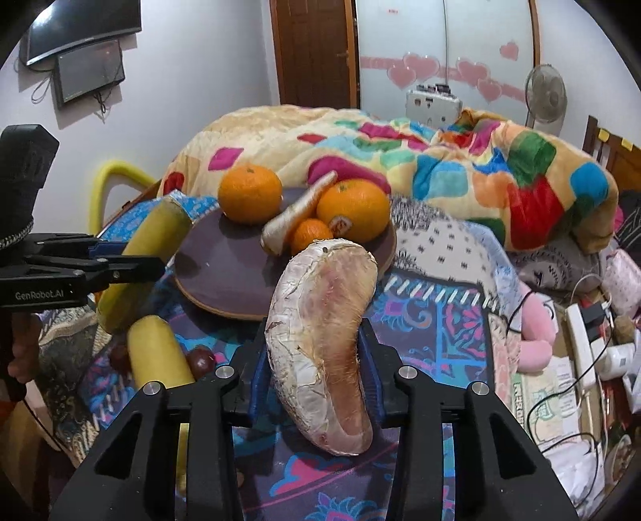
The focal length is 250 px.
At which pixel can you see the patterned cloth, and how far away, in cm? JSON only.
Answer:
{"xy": [437, 337], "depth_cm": 14.2}

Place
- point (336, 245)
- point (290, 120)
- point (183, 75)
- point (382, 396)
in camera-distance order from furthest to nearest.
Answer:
point (183, 75) > point (290, 120) > point (336, 245) > point (382, 396)

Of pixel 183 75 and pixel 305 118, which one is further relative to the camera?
pixel 183 75

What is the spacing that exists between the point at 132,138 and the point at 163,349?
4.847 ft

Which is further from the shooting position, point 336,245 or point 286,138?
point 286,138

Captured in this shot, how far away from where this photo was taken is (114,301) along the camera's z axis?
0.14 m

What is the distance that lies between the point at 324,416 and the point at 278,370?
2.6 centimetres

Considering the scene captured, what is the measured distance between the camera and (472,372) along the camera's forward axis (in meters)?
0.12

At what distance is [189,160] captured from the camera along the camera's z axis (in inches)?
24.65

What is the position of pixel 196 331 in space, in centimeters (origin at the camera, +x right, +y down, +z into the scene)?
(-8.3, 4.7, 15.9)

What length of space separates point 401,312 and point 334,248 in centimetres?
7.8

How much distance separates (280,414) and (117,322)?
0.14 meters

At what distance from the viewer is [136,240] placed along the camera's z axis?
0.15 m

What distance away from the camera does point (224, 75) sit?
1.52m

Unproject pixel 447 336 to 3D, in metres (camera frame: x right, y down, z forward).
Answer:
(0.088, 0.047, 0.141)

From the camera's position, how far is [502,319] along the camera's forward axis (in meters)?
0.15

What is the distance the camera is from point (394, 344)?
144 millimetres

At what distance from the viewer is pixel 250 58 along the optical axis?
173.4 cm
